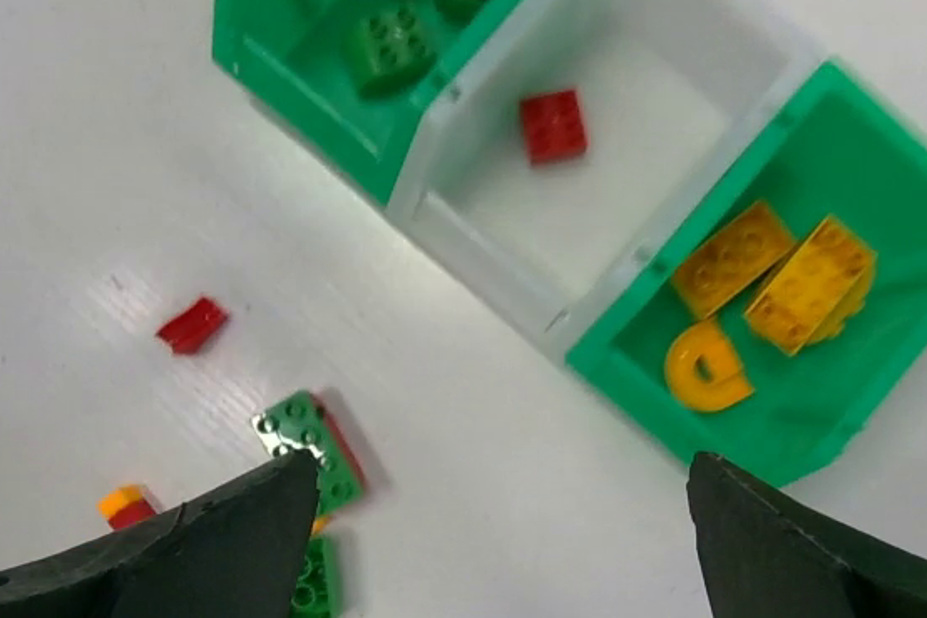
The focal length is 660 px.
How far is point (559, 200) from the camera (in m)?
0.371
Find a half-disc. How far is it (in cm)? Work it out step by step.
Position in the image: (710, 365)
Edges: (684, 333), (722, 408)
Span in pixels = sqrt((722 - 684)**2 + (408 - 333)**2) = 84 px
Actual span ~ 4.6 cm
Depth = focal length * actual span / span in pixels = 660 * 4.6 / 84 = 36.1 cm
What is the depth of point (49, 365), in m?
0.369
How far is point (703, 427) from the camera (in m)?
0.328
